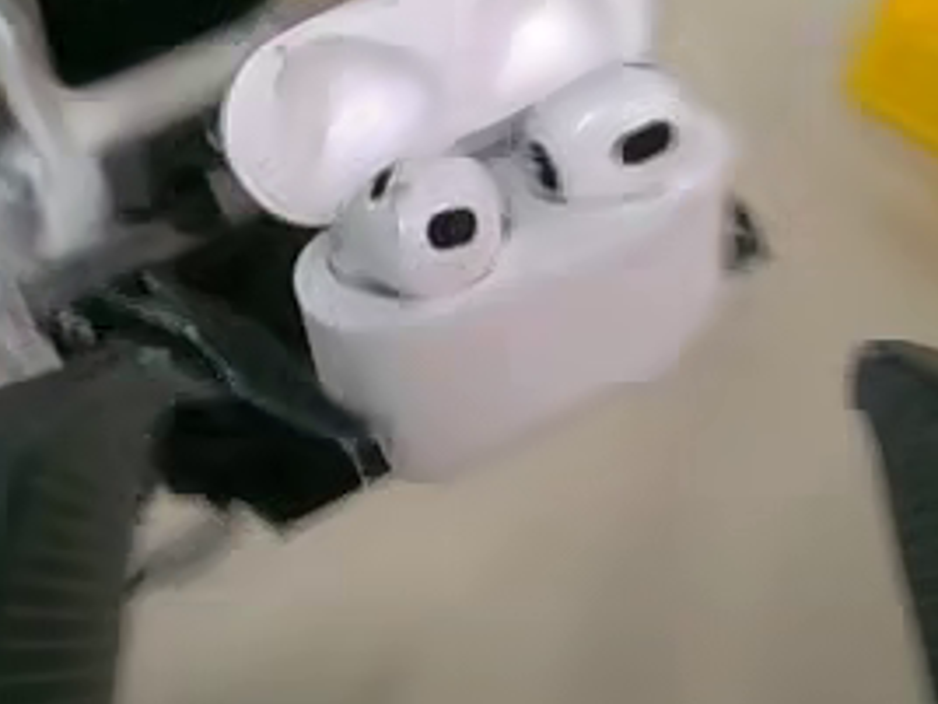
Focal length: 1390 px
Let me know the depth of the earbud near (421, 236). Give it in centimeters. Estimated at 14.7 cm.
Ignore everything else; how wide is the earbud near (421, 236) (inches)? Looks like 0.7 in.
